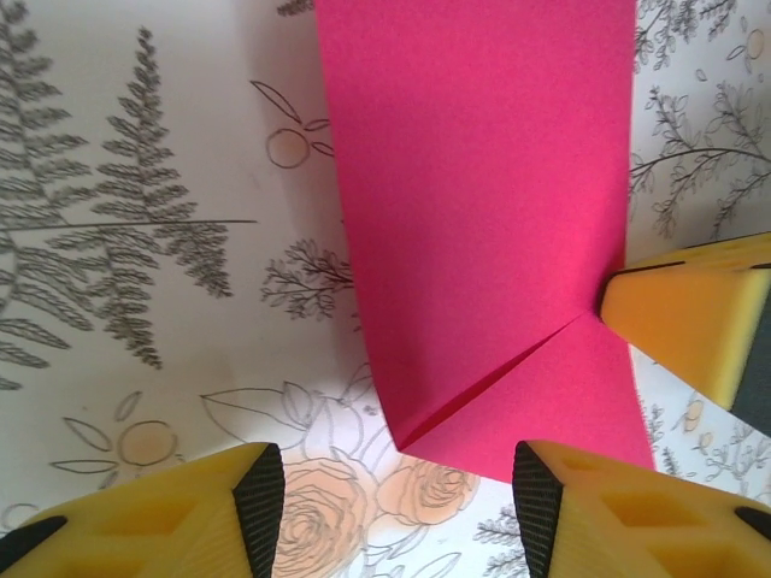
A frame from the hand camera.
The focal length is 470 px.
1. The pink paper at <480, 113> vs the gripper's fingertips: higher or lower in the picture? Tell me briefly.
In the picture, the pink paper at <480, 113> appears higher than the gripper's fingertips.
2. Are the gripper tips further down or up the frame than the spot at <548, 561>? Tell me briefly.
The gripper tips are further up in the frame.
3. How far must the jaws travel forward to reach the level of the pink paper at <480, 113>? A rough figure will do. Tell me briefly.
Estimated 48 mm.
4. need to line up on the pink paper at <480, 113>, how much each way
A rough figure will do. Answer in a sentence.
Translate 19 mm right and 61 mm up.
